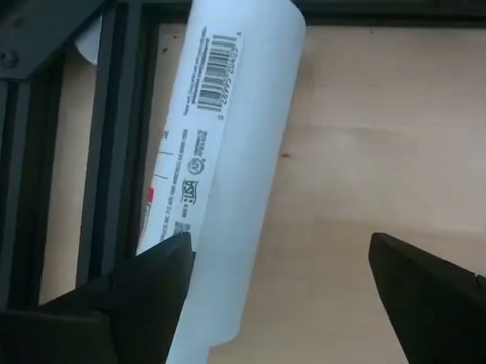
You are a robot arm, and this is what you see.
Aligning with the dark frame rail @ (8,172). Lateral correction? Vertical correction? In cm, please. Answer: left 13.1 centimetres / up 0.8 centimetres
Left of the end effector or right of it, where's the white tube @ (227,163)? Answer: left
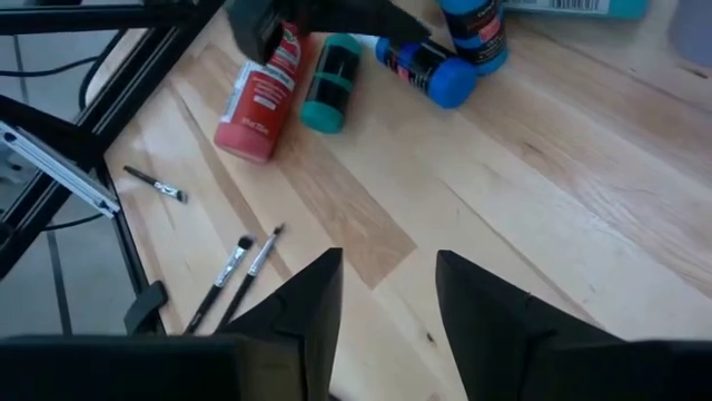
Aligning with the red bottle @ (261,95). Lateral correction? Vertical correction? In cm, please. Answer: left 9.1 centimetres / up 3.3 centimetres
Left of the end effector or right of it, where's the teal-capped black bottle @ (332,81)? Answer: left
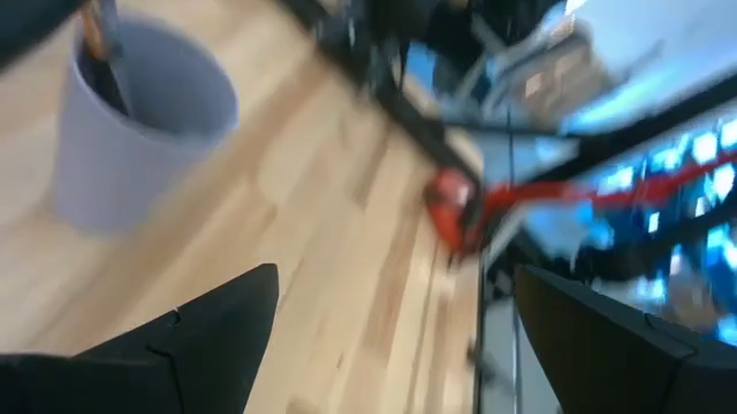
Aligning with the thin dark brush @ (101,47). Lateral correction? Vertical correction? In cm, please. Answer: left 13.4 centimetres / up 6.8 centimetres
